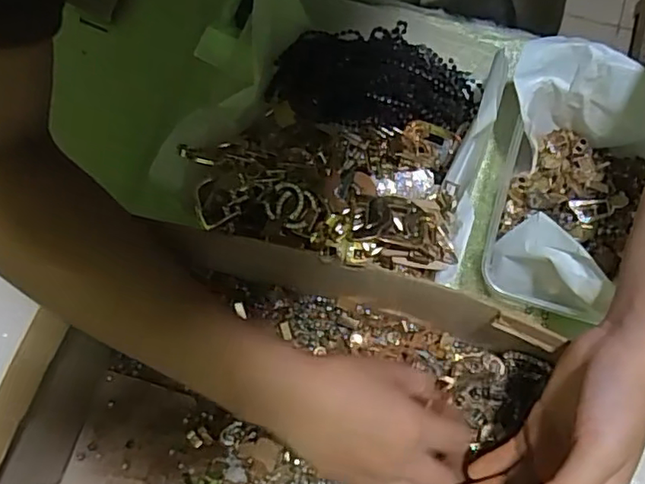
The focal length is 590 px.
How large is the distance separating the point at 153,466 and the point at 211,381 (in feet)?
0.54

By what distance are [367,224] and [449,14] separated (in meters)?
0.25

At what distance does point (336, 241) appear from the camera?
14.83 inches

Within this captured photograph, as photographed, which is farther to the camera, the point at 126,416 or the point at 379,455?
the point at 126,416

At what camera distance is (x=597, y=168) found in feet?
1.37

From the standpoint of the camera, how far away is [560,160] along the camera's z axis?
0.43m

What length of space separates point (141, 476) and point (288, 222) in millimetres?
219

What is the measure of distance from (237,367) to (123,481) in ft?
0.61

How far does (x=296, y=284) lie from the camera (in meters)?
0.40

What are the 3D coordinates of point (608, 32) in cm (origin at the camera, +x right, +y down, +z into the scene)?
(63.7, -46.7, 128.3)

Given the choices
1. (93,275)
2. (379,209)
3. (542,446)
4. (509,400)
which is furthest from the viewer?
(509,400)

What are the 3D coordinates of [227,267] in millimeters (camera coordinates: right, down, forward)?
(-61, 16, 382)

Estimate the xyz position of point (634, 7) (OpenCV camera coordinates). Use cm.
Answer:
(68.7, -51.6, 126.3)

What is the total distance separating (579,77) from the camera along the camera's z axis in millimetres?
401

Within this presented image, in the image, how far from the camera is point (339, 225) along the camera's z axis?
0.38 metres

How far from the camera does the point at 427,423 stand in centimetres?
33.1

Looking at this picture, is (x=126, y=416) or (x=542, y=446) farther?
(x=126, y=416)

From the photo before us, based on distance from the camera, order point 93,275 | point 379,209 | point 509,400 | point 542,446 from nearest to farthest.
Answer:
point 93,275, point 542,446, point 379,209, point 509,400

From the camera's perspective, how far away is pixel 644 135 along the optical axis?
0.45 meters

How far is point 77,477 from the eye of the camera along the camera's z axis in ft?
1.42

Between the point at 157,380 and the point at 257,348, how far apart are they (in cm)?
16.3

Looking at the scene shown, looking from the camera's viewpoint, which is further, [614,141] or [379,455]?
[614,141]

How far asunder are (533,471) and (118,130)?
0.41 m
